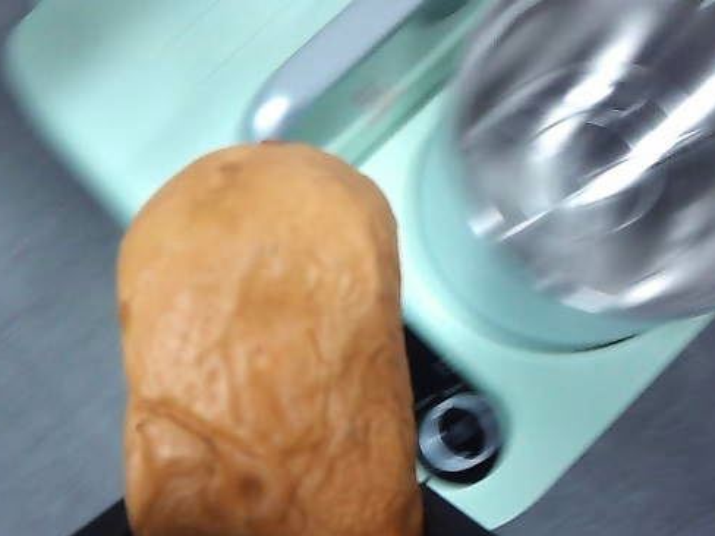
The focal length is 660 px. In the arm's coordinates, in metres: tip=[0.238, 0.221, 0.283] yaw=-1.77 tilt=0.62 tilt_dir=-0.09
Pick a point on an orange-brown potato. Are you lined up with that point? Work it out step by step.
Orange-brown potato: at (267, 396)
Where the gripper would land if lowered vertically: (283, 507)
Gap right in the picture ≈ 0.000 m
Gap up in the picture ≈ 0.015 m
Picture right, in the arm's axes = (cos(yaw), sin(yaw)) = (cos(-1.77), sin(-1.77)) = (-0.198, -0.980)
Picture up, in the arm's axes = (-sin(yaw), cos(yaw)) = (0.980, -0.198)
Move = gap right × picture right + gap up × picture up = 0.000 × (-0.198, -0.980) + 0.015 × (0.980, -0.198) = (0.015, -0.003) m
New position = tip + move = (0.238, 0.221) + (0.015, -0.003) = (0.253, 0.218) m
Length of the move = √(0.015² + (-0.003)²) = 0.015 m
Lined up (within 0.02 m)? 0.015 < 0.02, so yes
